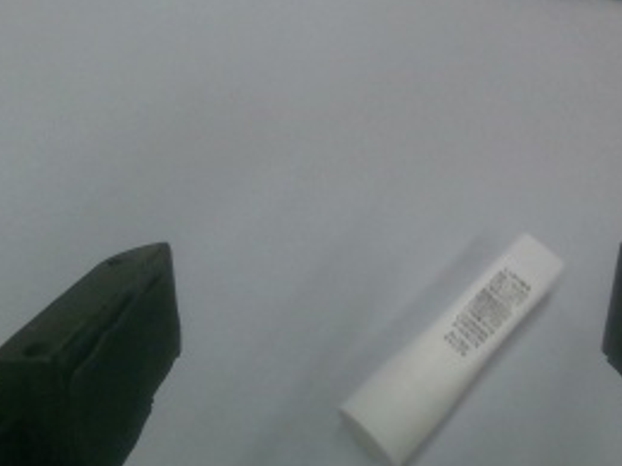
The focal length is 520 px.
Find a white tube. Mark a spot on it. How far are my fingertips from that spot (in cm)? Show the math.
Where the fingertips would meet: at (383, 270), depth: about 11.4 cm
White tube: at (455, 349), depth: about 16.7 cm
Forward = object depth - fingertip depth = 16.7 - 11.4 = 5.3 cm
Right of the fingertips: about 2.7 cm
Down from the fingertips: about 2.9 cm
Total distance = sqrt(forward^2 + right^2 + down^2) = sqrt(5.3^2 + 2.7^2 + 2.9^2) = 6.6 cm
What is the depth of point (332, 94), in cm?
23.5
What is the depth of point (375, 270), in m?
0.196
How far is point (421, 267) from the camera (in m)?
0.197
